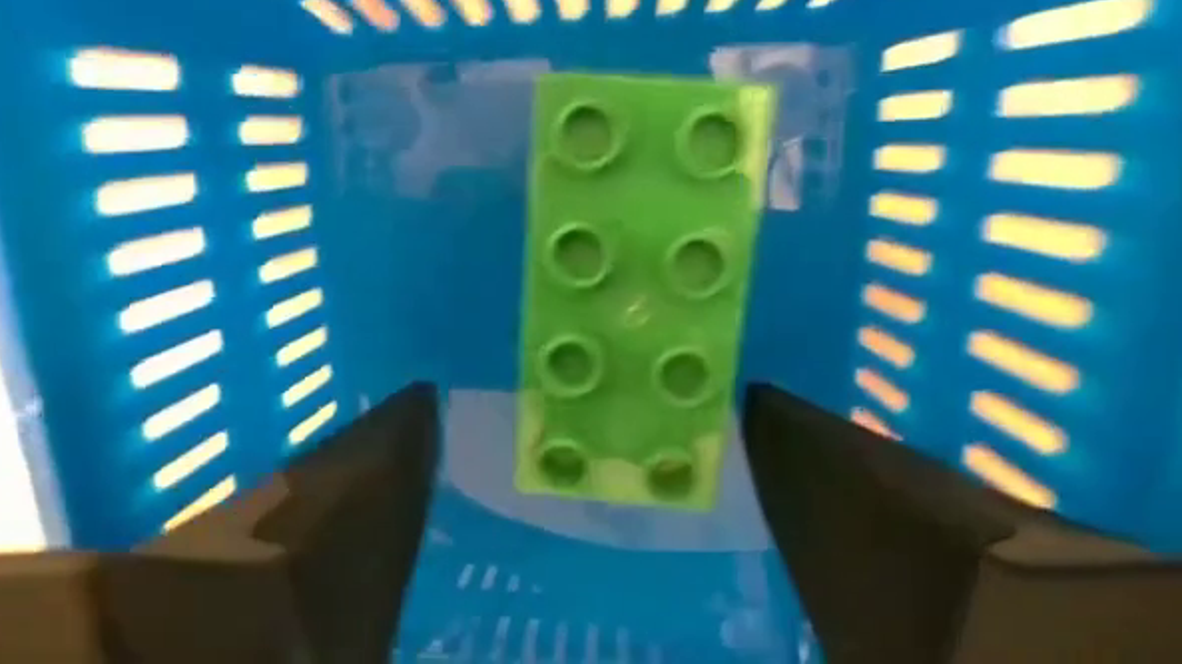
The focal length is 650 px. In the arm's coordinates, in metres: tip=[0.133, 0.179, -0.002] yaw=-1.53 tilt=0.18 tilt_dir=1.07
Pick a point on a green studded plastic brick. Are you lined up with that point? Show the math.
Green studded plastic brick: at (638, 278)
Spot straight below the gripper: (604, 410)
Error right in the image: about 0.005 m
Error up in the image: about 0.025 m
Image right, in the arm's axes = (cos(yaw), sin(yaw)) = (cos(-1.53), sin(-1.53)) = (0.041, -0.999)
Image up, in the arm's axes = (-sin(yaw), cos(yaw)) = (0.999, 0.041)
Move = error right * image right + error up * image up = 0.005 * (0.041, -0.999) + 0.025 * (0.999, 0.041) = (0.025, -0.004) m
Target = tip + move = (0.133, 0.179) + (0.025, -0.004) = (0.158, 0.175) m
Length of the move = sqrt(0.025^2 + (-0.004)^2) = 0.025 m
Lined up (within 0.02 m)? 0.025 >= 0.02, so no
